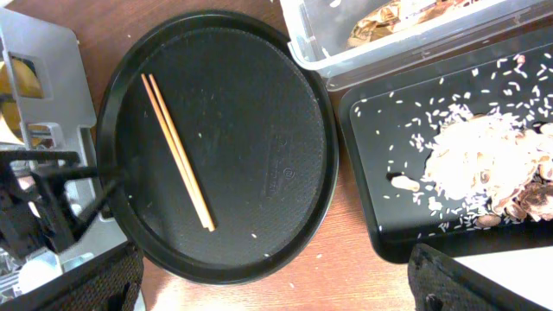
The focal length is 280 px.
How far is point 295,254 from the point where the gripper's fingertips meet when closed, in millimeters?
260

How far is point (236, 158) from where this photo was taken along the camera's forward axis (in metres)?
0.37

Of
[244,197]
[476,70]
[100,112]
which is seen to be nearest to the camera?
[476,70]

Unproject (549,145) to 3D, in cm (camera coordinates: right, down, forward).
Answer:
(26.4, -0.9, 26.7)

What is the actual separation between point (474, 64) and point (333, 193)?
19.8 cm

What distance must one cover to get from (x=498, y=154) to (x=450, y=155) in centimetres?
4.1

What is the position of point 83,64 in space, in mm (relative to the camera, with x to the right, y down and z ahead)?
(-313, -148, 456)

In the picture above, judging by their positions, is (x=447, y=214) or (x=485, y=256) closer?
(x=485, y=256)

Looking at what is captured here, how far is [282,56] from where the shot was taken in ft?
1.13

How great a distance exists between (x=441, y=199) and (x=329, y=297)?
178 mm

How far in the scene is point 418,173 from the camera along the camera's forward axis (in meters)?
0.31

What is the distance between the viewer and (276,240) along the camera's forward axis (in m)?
0.36

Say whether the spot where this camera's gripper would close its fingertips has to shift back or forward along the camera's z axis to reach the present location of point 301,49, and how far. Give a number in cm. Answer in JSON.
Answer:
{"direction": "forward", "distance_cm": 18.0}

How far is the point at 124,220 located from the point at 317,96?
0.34m

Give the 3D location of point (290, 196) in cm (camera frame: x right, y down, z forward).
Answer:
(2.1, 5.2, 35.3)

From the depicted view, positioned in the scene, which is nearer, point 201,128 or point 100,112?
point 201,128

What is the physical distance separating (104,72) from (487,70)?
51.6cm

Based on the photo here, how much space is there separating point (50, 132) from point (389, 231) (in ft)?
1.52

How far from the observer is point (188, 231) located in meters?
0.41

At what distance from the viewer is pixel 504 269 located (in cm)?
28.8

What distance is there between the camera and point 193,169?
0.40 meters

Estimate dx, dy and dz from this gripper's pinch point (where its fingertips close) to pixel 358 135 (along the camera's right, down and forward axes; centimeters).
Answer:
(9.8, -5.8, 23.1)

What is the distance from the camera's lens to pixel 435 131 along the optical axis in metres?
0.30

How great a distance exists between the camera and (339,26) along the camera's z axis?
1.060 feet

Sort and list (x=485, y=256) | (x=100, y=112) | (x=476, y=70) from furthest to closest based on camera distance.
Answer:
(x=100, y=112) → (x=476, y=70) → (x=485, y=256)

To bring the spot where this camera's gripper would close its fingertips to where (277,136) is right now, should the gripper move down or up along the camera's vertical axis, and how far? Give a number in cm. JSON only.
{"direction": "up", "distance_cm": 5.7}

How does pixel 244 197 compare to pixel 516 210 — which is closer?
pixel 516 210
